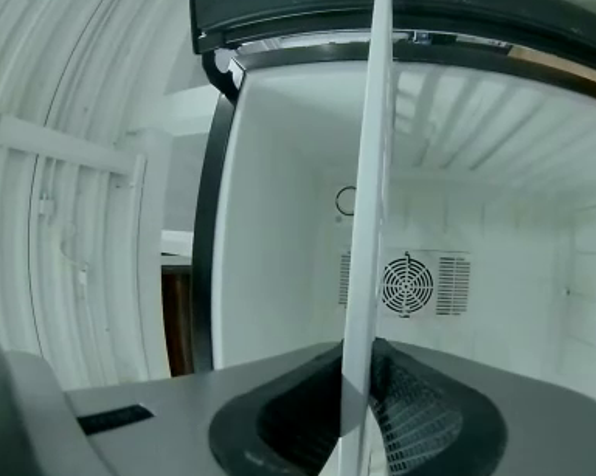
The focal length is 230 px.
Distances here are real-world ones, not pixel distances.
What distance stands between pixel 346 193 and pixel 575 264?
0.37 meters

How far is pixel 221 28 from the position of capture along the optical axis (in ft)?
0.41

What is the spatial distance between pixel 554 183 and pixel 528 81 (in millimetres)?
229

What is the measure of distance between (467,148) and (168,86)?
210.6 cm

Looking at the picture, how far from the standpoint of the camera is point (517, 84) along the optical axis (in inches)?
3.84

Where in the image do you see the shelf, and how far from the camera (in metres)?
(367, 214), 0.089 metres

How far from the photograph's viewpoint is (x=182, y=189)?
2.12 metres

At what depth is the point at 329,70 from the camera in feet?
0.49

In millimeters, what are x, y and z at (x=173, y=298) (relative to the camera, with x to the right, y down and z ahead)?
(-1079, 511, 1979)

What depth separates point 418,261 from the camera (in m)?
0.31

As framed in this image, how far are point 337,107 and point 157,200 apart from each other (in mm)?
1888

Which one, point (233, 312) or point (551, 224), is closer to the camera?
point (233, 312)

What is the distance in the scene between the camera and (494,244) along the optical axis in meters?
0.27

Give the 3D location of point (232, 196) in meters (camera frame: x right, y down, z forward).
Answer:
(-0.050, -0.030, 0.177)

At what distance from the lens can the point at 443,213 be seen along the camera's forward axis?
0.964ft

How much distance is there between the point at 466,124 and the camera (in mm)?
162

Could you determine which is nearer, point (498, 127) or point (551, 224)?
point (498, 127)

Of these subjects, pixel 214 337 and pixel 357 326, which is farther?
pixel 214 337

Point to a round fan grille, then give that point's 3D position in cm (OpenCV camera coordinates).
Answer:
(405, 284), at (15.3, 7.0, 31.1)
